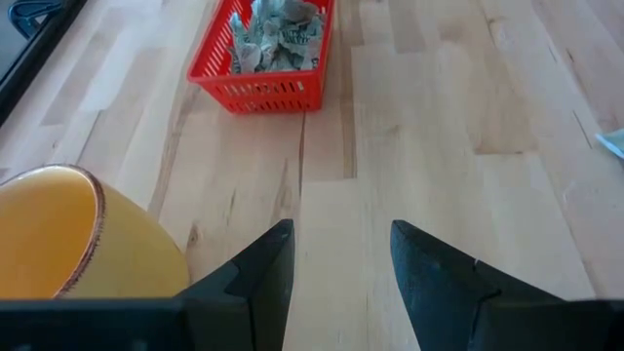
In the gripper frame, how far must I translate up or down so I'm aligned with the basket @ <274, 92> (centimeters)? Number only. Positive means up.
3.4

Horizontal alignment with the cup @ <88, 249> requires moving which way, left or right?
left

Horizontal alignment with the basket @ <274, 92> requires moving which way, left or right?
left

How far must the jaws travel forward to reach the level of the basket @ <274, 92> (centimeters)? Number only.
16.9

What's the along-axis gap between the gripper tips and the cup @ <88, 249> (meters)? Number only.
0.016

